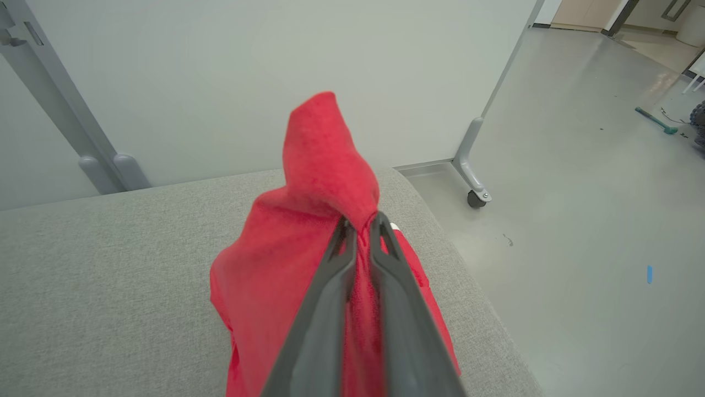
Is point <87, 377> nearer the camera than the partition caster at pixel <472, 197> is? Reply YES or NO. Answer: YES
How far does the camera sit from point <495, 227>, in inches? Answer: The camera sees point <495, 227> at a depth of 37 inches.
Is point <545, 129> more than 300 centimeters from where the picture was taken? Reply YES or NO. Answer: NO
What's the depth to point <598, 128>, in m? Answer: The z-distance from the camera to point <598, 128> is 1.48 meters.
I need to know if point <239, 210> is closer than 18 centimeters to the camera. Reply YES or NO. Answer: NO
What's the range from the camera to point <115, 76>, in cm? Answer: In camera coordinates, point <115, 76> has a depth of 47 centimeters.
